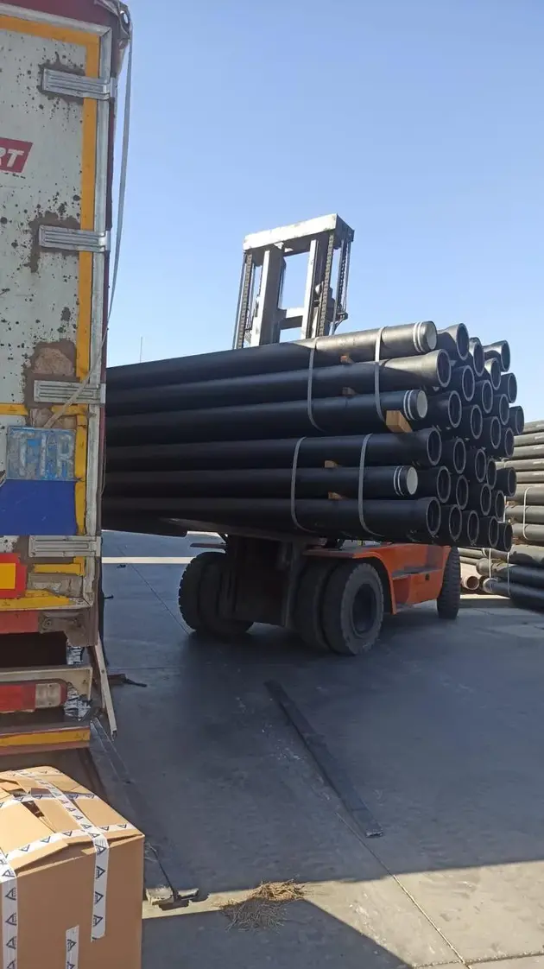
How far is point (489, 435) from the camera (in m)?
6.789
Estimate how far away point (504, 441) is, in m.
7.059
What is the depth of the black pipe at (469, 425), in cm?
639.1
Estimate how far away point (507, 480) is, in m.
7.359
